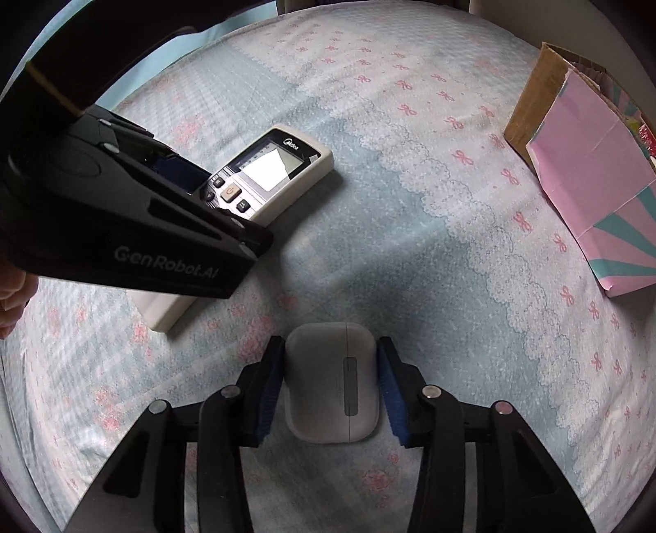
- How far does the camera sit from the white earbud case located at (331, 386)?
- Approximately 4.0 inches.
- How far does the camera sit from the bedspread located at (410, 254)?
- Approximately 5.1 inches.
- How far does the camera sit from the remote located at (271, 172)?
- Approximately 5.4 inches.
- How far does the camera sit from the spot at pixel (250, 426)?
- Approximately 2.5 inches.
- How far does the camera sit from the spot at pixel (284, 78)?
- Approximately 7.4 inches.
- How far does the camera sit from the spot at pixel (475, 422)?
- Approximately 2.4 inches.
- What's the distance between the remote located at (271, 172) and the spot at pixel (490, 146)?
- Approximately 6.5 inches.
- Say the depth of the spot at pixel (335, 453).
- Approximately 4.2 inches.
